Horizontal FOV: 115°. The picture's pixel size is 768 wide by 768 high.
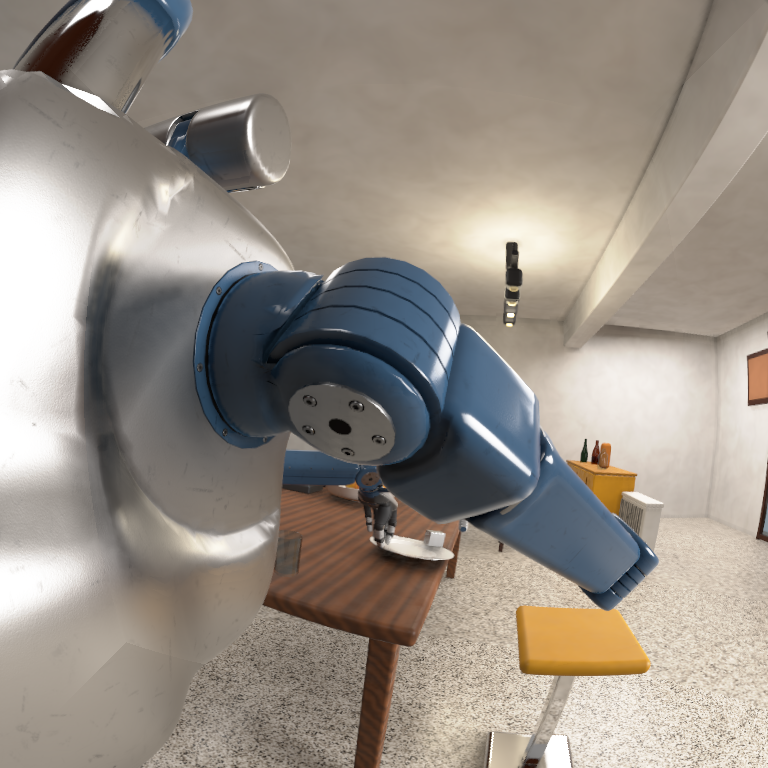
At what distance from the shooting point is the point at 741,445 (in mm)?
3827

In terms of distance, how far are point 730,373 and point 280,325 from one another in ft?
22.581

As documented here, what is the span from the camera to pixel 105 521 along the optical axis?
0.420 ft

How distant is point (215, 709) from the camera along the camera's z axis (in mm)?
1008

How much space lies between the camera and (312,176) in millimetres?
2680

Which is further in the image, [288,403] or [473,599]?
[473,599]

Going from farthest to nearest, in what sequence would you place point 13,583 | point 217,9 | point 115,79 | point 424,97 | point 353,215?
point 353,215 > point 424,97 > point 217,9 > point 115,79 > point 13,583

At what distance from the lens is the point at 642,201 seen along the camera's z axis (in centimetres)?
205.0

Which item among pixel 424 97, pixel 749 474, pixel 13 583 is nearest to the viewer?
pixel 13 583

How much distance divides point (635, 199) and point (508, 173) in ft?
3.282

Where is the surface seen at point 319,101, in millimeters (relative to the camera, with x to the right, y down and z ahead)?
(-388, -1699, 1840)

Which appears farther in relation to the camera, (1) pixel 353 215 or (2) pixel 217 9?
(1) pixel 353 215

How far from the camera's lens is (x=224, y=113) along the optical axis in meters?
0.312

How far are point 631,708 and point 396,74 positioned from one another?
335.4 centimetres

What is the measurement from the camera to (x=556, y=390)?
552.0 cm

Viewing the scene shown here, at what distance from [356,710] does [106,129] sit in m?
1.806

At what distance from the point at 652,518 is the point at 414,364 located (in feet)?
11.988

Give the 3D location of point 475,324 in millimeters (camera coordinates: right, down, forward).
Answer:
(1477, -961, 6002)

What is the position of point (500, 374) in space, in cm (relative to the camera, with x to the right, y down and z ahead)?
(8.4, -0.7, 26.7)

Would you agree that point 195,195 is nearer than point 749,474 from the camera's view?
Yes

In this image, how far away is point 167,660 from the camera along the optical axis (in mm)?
143

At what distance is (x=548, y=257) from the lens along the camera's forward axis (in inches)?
141.20

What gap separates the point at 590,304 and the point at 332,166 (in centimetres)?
309.0
